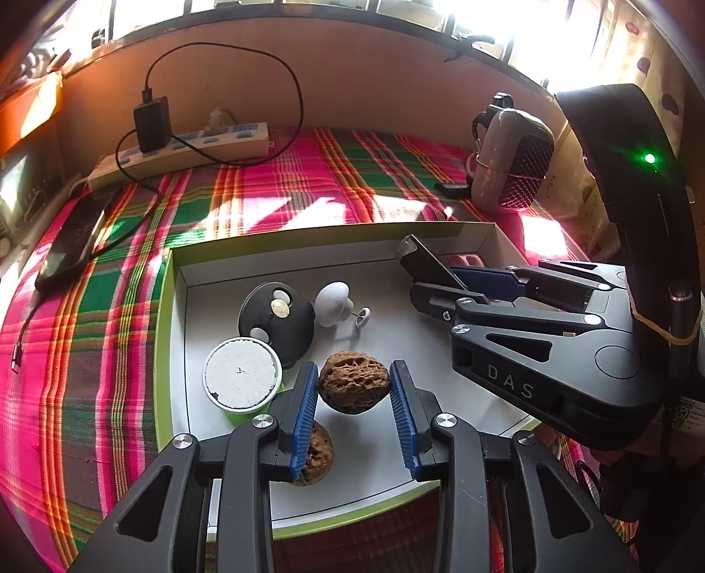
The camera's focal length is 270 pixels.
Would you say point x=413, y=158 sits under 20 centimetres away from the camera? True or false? False
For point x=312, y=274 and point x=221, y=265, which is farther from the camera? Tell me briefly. Point x=312, y=274 is more distant.
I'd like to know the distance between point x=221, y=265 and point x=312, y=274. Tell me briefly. They're about 5.9 centimetres apart.
